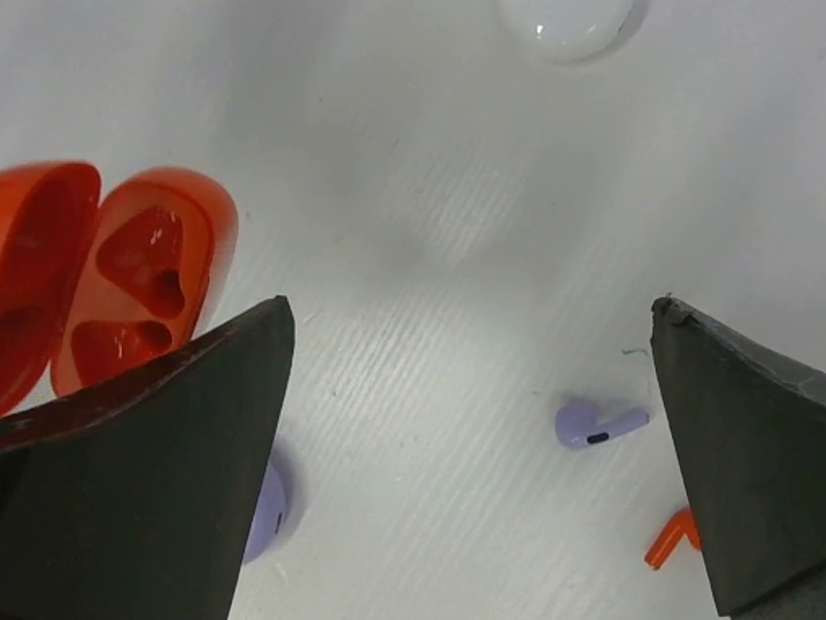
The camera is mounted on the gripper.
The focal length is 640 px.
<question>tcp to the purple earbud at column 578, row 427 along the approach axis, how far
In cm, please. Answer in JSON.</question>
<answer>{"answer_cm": 0.8}</answer>
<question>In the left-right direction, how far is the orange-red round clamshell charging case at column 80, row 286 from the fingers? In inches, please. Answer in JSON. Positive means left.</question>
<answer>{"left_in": 2.6}</answer>
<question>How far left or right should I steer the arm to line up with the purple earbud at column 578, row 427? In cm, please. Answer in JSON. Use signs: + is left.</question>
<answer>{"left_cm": -3.7}</answer>
